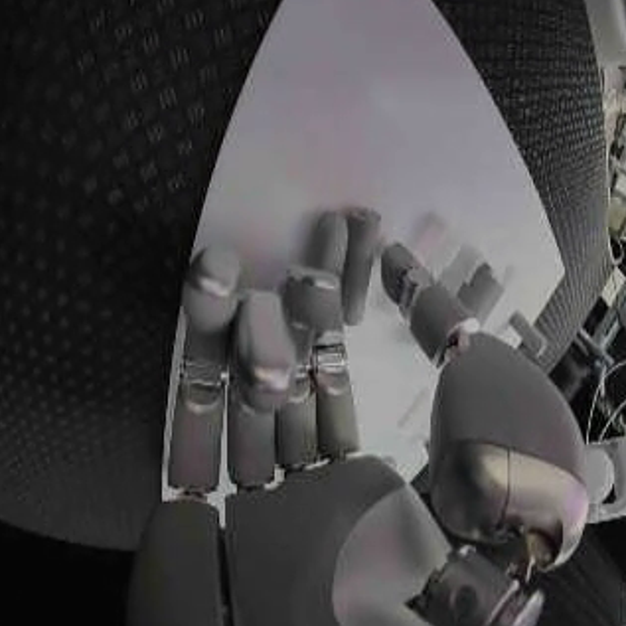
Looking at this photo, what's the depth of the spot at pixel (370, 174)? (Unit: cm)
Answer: 11.6 centimetres.
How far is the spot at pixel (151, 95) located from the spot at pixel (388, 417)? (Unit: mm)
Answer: 256 millimetres.
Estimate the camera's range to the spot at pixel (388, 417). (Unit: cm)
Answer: 24.1 centimetres.
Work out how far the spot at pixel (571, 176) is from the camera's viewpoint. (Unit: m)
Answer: 0.167 metres.
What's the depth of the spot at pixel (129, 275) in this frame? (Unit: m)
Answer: 0.109 metres.
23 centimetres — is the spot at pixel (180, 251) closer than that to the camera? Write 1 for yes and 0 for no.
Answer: 1
